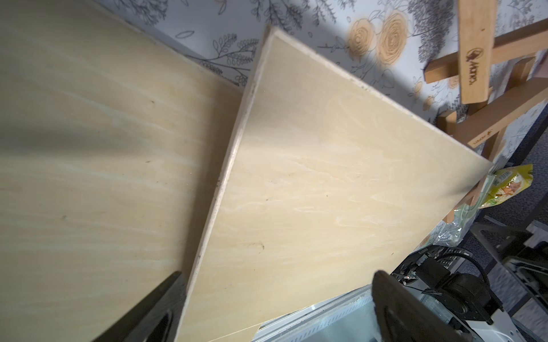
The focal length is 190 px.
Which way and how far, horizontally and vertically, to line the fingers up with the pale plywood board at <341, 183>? 5.6 centimeters to the right, 0.2 centimeters up
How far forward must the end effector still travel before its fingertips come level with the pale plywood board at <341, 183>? 8.3 centimeters
